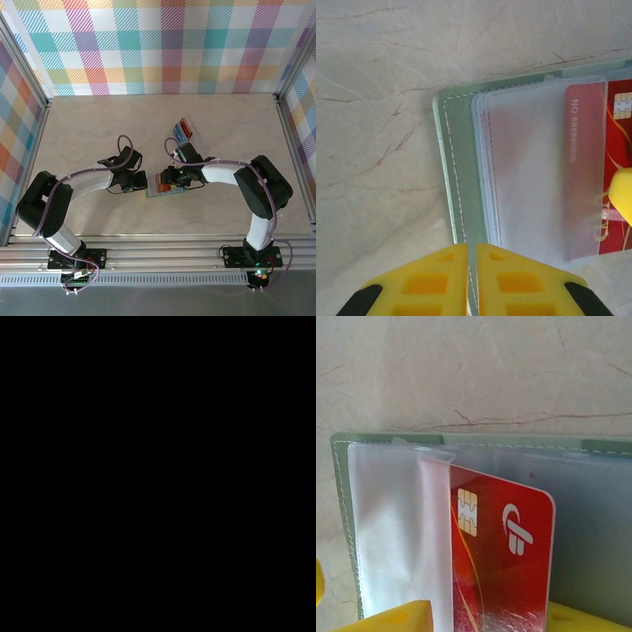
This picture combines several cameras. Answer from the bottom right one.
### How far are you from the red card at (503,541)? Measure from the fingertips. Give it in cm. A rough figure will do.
3

